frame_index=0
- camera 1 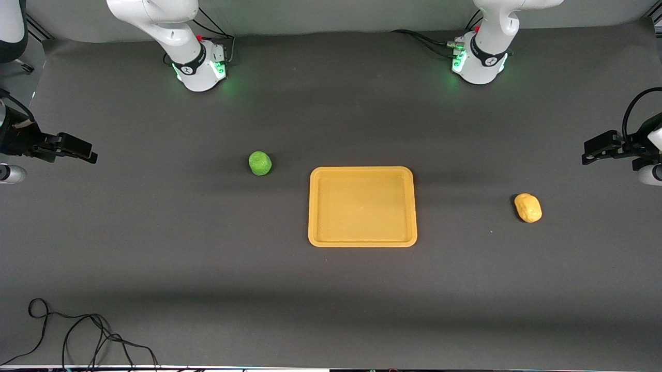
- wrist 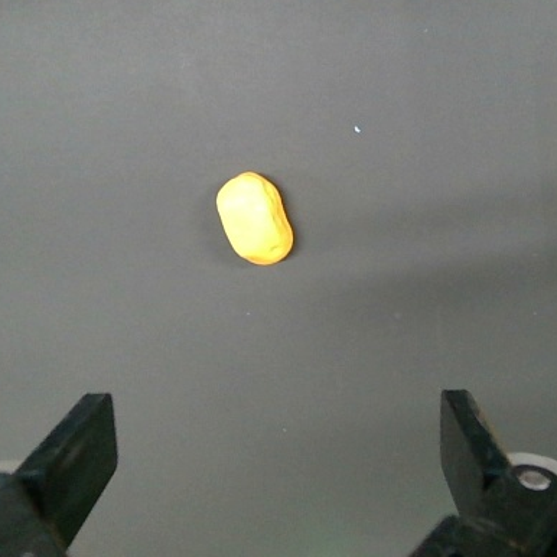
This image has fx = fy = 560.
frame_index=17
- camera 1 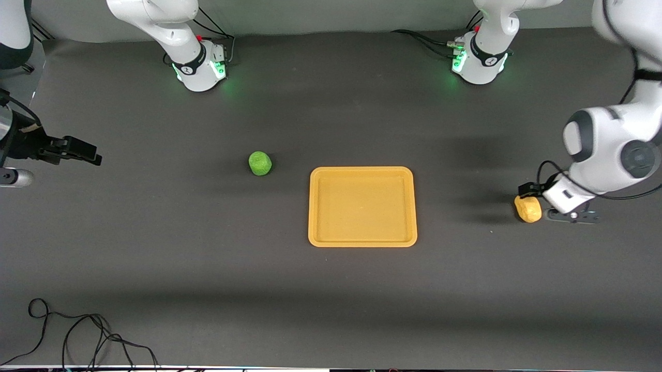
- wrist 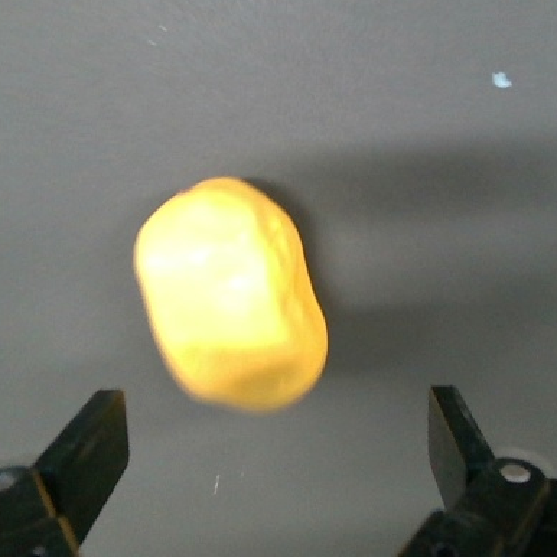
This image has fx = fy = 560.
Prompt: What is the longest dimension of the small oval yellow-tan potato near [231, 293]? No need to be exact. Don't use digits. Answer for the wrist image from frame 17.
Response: Three inches

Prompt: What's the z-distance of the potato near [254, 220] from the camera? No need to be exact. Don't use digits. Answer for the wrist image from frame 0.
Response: Twenty-one inches

